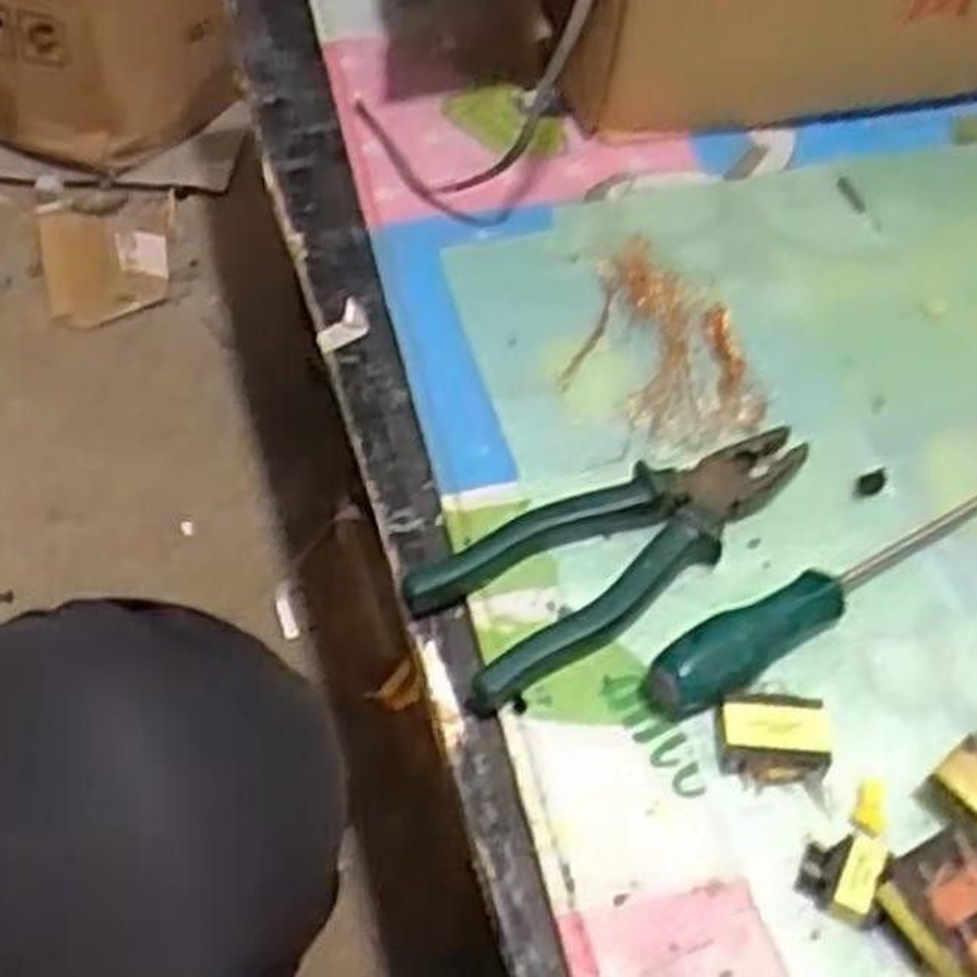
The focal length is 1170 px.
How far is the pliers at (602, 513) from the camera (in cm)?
53.0
